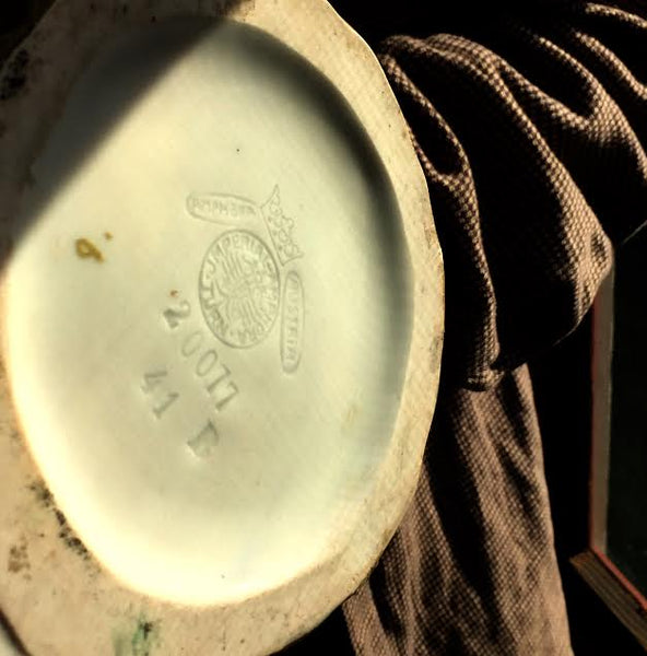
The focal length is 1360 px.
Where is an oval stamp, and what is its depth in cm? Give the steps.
Location: (239, 289)
Endpoints: (236, 230), (243, 348)
Size in the image = sqrt((243 - 236)^2 + (348 - 230)^2) = 118 px
Real size: about 1.5 cm
Depth = focal length * real size / size in the image = 1360 * 1.5 / 118 = 17.3 cm
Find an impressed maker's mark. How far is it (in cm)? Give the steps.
Location: (251, 273)
Endpoints: (232, 195), (286, 372)
Size in the image = sqrt((286 - 232)^2 + (372 - 195)^2) = 185 px
Real size: about 2.3 cm
Depth = focal length * real size / size in the image = 1360 * 2.3 / 185 = 16.9 cm
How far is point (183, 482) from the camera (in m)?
0.162
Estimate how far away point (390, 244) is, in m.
0.193
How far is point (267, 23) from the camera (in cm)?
17.1
